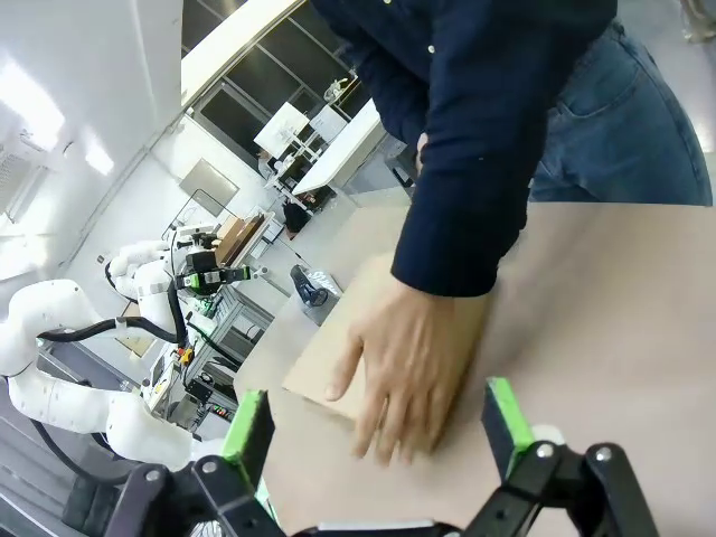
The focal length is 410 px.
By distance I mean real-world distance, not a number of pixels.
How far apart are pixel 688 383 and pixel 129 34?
3431 millimetres

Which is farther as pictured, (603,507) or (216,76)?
(216,76)

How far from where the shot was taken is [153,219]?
17.929 ft

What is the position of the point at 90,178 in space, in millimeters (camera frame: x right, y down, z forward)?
(-3048, -1130, 3809)

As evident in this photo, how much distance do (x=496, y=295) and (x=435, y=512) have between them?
0.270 m

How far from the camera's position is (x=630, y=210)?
38.3cm

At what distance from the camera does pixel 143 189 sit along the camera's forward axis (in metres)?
5.367

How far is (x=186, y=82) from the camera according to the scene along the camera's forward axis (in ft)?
16.992

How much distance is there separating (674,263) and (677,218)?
0.190 ft

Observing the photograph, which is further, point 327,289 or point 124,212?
point 124,212

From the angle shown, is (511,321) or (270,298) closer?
(511,321)

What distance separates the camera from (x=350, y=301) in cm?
60.8

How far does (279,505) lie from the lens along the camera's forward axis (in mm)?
545

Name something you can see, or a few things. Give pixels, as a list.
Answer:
- box (319, 375)

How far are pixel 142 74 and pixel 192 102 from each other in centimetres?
253.8

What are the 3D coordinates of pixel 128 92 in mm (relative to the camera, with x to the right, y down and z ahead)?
(-2191, -1769, 3142)

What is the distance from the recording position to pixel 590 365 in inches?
12.82

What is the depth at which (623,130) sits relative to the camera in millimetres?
449
